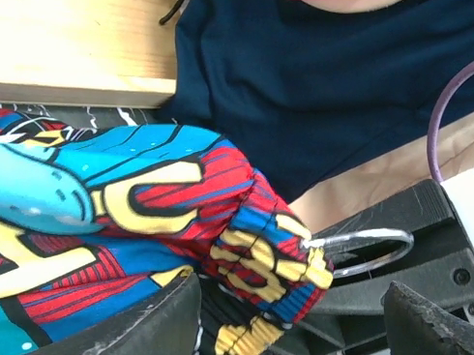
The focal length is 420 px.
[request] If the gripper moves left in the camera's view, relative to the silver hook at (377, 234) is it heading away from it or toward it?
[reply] away from it
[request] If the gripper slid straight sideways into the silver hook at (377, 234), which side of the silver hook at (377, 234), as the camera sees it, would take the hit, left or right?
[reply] left
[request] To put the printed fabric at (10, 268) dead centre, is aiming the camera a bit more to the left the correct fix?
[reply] yes
